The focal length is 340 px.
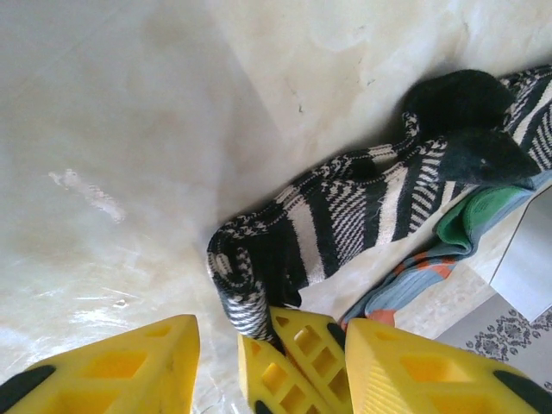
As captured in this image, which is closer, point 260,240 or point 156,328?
point 156,328

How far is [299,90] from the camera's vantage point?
0.374 ft

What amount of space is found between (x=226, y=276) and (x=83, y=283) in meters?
0.053

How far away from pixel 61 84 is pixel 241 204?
0.076 meters

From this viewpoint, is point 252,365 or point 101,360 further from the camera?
point 252,365

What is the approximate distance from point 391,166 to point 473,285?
480 mm

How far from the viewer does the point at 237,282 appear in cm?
12.6

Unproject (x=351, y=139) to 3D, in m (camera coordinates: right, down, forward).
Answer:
(0.035, -0.030, 0.144)

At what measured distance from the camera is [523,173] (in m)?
0.142

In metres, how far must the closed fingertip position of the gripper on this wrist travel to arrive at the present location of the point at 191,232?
0.058

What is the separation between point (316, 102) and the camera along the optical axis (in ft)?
0.398

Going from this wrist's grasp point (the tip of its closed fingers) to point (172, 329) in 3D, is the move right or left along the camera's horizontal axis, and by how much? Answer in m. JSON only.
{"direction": "left", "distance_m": 0.025}

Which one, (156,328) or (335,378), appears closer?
(156,328)

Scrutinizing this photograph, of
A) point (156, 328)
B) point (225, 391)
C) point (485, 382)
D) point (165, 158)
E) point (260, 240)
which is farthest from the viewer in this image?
point (225, 391)

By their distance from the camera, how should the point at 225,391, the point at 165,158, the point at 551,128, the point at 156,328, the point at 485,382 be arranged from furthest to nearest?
1. the point at 225,391
2. the point at 551,128
3. the point at 165,158
4. the point at 156,328
5. the point at 485,382

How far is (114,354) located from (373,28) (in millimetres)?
120

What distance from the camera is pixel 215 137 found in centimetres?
11.0

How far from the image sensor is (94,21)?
0.074m

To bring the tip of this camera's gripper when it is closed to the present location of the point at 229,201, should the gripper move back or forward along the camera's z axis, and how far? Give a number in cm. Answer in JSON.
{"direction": "forward", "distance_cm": 4.0}

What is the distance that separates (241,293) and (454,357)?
0.074 m

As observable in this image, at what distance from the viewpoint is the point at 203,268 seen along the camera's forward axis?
154 millimetres

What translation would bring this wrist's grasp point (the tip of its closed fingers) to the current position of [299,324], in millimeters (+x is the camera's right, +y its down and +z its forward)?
(13, 19, 65)

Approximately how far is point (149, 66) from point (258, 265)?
0.300 ft

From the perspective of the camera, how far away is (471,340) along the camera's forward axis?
749mm

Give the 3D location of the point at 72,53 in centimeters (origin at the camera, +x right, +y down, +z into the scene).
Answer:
(-4.5, -3.6, 7.6)

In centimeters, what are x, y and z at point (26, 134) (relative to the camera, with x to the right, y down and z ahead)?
(-6.0, -1.9, 8.3)

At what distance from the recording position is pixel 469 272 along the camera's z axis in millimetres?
445
